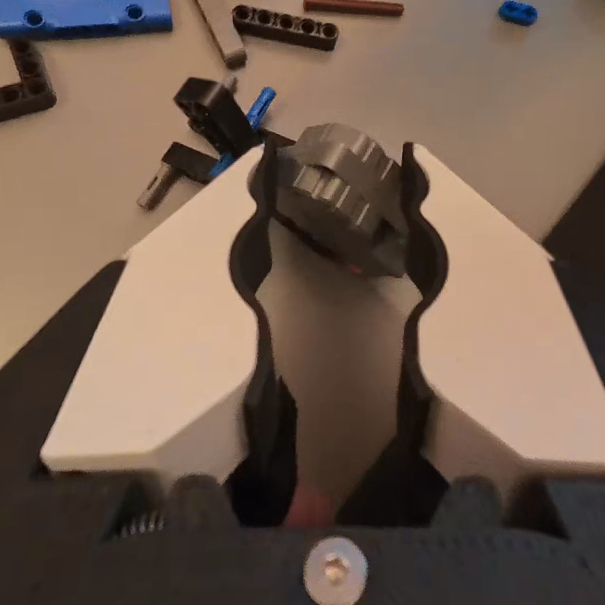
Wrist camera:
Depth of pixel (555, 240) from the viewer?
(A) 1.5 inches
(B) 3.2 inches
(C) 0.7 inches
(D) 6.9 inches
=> (D)
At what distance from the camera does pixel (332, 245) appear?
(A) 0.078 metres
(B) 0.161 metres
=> (B)
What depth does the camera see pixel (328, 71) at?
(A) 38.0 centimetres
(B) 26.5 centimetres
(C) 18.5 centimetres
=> (C)
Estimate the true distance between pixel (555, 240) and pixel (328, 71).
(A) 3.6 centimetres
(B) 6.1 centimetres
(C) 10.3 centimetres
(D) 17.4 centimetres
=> (C)
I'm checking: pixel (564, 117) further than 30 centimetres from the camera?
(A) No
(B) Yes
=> (A)
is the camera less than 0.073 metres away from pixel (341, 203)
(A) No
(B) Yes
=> (A)
